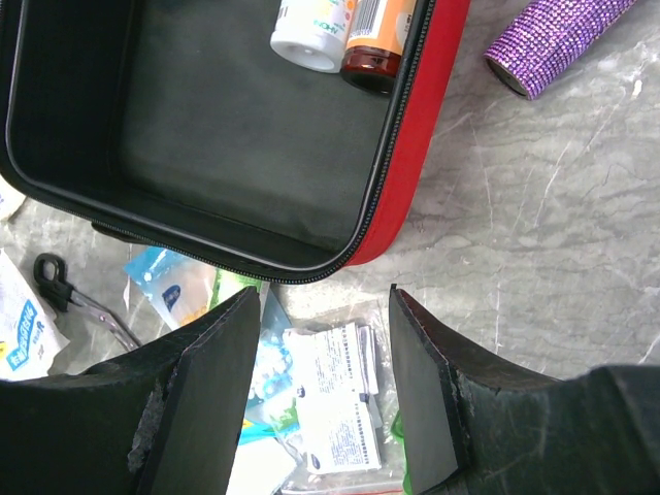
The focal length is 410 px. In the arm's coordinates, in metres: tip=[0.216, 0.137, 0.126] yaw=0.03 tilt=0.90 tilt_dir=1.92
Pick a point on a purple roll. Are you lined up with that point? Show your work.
Purple roll: at (553, 31)
Where the gripper would land, going straight down: (398, 268)
Error right in the image: about 0.083 m
Error up in the image: about 0.120 m
Image right, in the arm's axes = (cos(yaw), sin(yaw)) = (cos(0.03), sin(0.03)) = (1.000, 0.030)
Image up, in the arm's axes = (-sin(yaw), cos(yaw)) = (-0.030, 1.000)
Move = error right * image right + error up * image up = 0.083 * (1.000, 0.030) + 0.120 * (-0.030, 1.000) = (0.079, 0.122) m
Goal = tip + move = (0.216, 0.137) + (0.079, 0.122) = (0.295, 0.259) m
Distance to move = sqrt(0.079^2 + 0.122^2) = 0.145 m
Lined up (within 0.02 m)? 0.145 >= 0.02, so no
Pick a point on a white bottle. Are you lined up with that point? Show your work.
White bottle: at (310, 35)
Where the gripper would land, going straight down: (398, 268)
Error right in the image: about -0.036 m
Error up in the image: about 0.128 m
Image right, in the arm's axes = (cos(yaw), sin(yaw)) = (cos(0.03), sin(0.03)) = (1.000, 0.030)
Image up, in the arm's axes = (-sin(yaw), cos(yaw)) = (-0.030, 1.000)
Move = error right * image right + error up * image up = -0.036 * (1.000, 0.030) + 0.128 * (-0.030, 1.000) = (-0.040, 0.127) m
Goal = tip + move = (0.216, 0.137) + (-0.040, 0.127) = (0.176, 0.264) m
Distance to move = sqrt((-0.040)^2 + 0.127^2) = 0.133 m
Lined up (within 0.02 m)? 0.133 >= 0.02, so no
